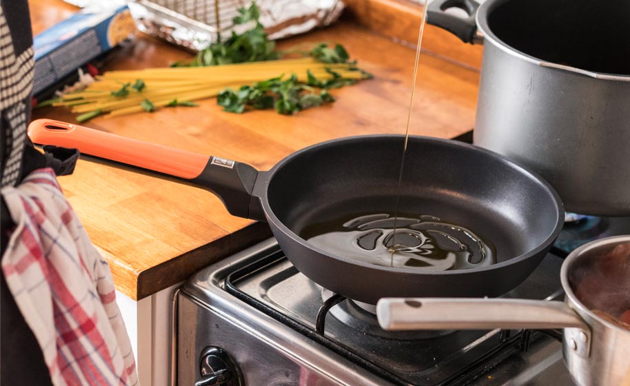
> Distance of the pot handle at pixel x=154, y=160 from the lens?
approximately 111.3 centimeters
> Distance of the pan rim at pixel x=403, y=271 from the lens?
approximately 100.0 centimeters
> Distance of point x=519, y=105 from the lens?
approximately 115.6 centimeters
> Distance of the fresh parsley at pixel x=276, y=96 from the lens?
approximately 148.5 centimeters
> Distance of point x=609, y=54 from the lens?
approximately 128.4 centimeters
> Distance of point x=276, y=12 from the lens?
approximately 163.7 centimeters
